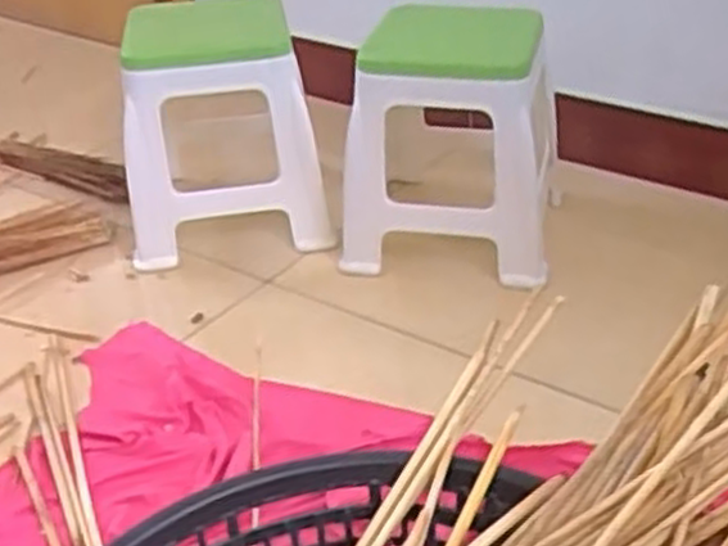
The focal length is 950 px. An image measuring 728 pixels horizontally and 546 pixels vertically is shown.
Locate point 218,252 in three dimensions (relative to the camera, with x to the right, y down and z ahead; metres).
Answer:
(-0.220, -0.031, 1.464)

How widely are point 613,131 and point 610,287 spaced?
0.913 feet

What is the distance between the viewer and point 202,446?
1.09 metres

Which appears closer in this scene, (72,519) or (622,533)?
(622,533)

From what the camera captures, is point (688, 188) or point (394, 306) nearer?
point (394, 306)

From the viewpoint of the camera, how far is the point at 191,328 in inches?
51.90

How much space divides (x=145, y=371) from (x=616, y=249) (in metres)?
0.72

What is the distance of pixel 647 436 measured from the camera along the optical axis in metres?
0.67

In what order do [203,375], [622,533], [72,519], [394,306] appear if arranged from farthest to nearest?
[394,306]
[203,375]
[72,519]
[622,533]

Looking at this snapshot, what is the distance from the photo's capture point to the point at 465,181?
157.9cm

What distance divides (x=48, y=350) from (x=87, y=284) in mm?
166

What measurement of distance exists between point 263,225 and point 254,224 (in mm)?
14

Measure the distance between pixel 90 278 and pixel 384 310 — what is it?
0.46 m

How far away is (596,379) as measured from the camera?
1.23 meters

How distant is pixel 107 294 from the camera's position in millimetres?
1415

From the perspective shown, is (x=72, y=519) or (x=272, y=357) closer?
(x=72, y=519)

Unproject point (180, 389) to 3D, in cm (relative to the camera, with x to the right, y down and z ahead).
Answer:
(-22.1, 14.1, 116.4)

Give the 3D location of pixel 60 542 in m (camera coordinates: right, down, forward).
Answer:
(-0.316, 0.282, 1.018)

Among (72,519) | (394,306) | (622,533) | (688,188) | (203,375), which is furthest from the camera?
(688,188)

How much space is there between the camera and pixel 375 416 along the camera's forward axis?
3.653 feet

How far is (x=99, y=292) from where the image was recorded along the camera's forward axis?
1.42 meters

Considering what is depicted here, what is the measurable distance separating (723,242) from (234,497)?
3.154ft

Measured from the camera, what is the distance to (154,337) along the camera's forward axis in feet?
4.22
